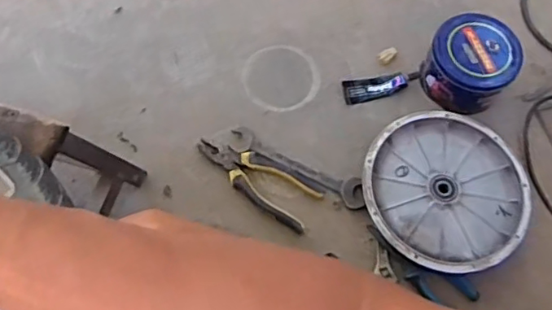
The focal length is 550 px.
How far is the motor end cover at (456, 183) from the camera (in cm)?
76.2
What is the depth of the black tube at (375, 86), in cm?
86.9
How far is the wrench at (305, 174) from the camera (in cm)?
79.6
